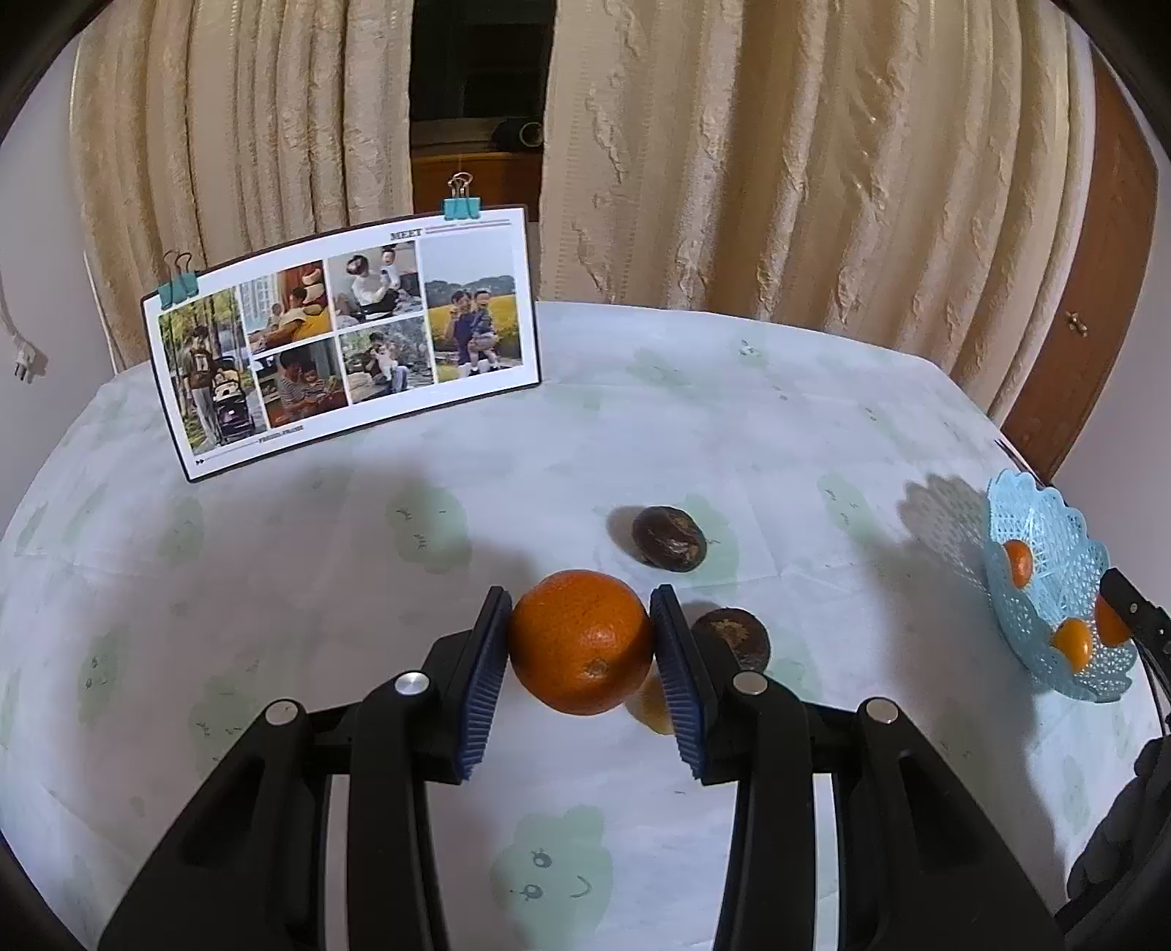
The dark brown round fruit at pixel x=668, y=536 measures 39 millimeters across.
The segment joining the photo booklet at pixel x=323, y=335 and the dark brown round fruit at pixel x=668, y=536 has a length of 255 millimeters.
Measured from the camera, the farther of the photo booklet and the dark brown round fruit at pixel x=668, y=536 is the photo booklet.
